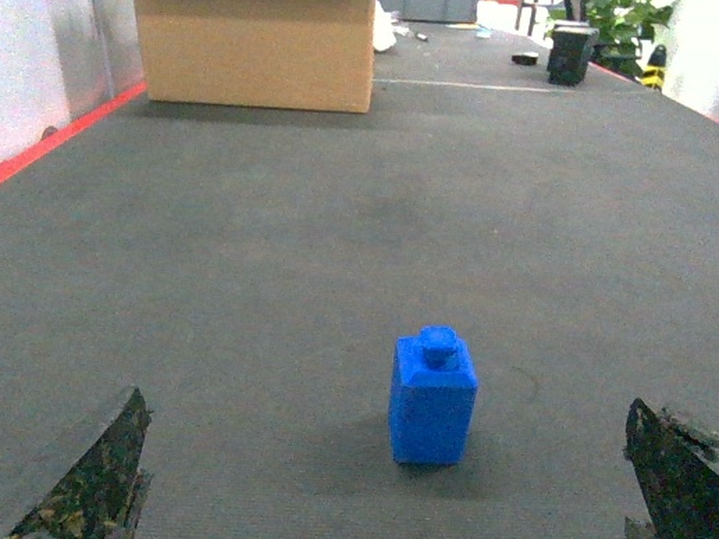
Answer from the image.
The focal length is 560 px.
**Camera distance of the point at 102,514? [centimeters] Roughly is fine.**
roughly 8 cm

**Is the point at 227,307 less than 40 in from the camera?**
yes

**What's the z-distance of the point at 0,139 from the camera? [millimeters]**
roughly 831 mm

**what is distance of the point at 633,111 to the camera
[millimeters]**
roughly 1327 mm

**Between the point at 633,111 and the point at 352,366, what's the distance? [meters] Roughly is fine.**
roughly 1.17 m

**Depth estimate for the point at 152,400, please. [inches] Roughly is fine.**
roughly 16 in

